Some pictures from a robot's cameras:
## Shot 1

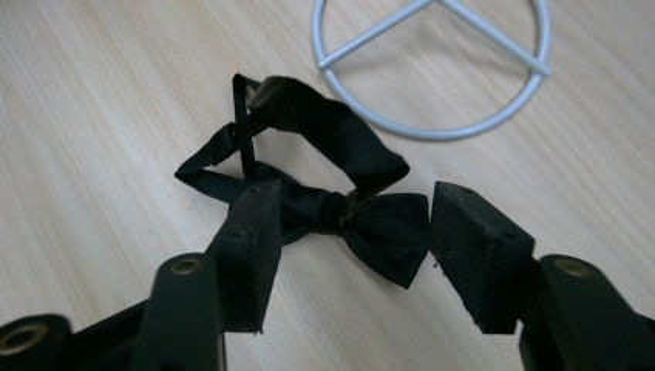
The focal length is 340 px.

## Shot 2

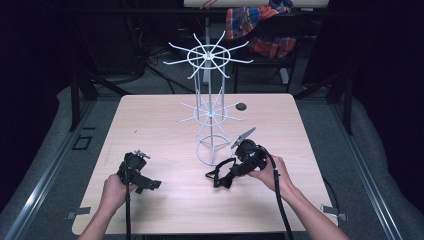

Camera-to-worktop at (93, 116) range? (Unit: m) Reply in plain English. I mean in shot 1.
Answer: Estimated at 0.191 m.
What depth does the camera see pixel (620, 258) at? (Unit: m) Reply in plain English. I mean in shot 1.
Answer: The camera is 0.170 m from pixel (620, 258).
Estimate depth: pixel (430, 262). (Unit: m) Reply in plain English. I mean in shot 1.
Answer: 0.172 m, roughly.
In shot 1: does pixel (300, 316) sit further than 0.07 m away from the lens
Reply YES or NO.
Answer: YES
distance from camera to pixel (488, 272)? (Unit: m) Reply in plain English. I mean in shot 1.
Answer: It's 0.073 m away.
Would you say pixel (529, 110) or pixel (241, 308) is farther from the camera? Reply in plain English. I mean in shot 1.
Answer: It would be pixel (529, 110).
